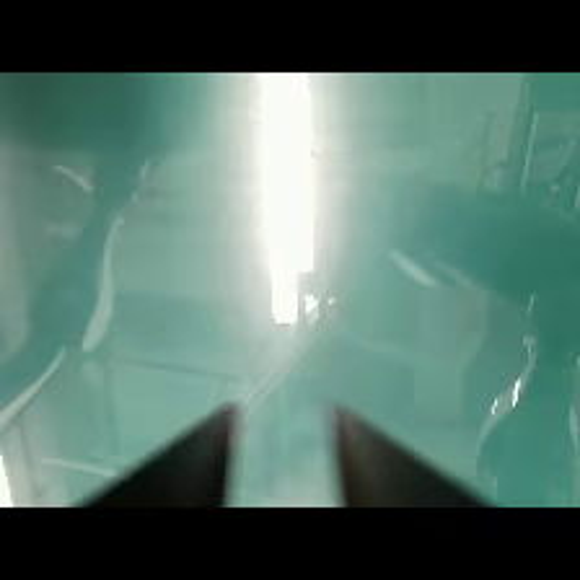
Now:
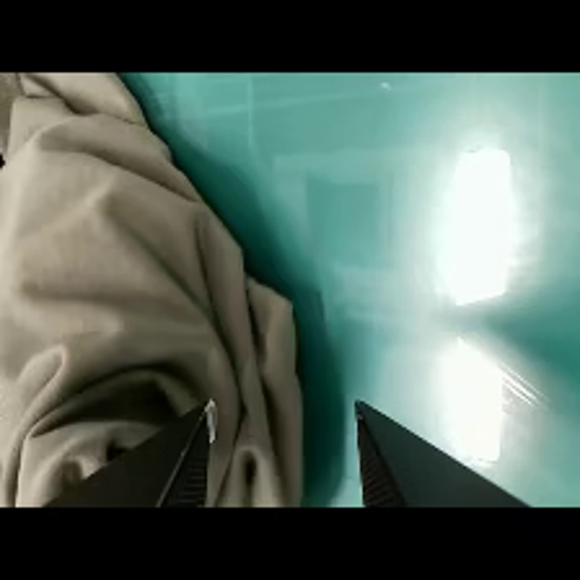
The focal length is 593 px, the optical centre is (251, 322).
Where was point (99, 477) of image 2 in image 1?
on the gripper
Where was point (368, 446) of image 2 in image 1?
on the gripper
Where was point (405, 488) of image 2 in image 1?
on the gripper
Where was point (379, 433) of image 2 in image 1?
on the gripper
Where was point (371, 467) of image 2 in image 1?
on the gripper
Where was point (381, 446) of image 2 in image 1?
on the gripper
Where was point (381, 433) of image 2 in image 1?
on the gripper
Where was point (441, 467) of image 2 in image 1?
on the gripper
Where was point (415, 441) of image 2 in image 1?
on the gripper
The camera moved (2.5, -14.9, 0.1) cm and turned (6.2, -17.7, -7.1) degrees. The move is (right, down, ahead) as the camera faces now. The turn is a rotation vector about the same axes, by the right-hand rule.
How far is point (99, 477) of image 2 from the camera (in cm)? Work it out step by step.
Same point in image 1: it moves with the camera, so can't triangulate
Depth: about 14.1 cm
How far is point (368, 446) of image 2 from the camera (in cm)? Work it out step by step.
Same point in image 1: it moves with the camera, so can't triangulate
Depth: about 17.4 cm
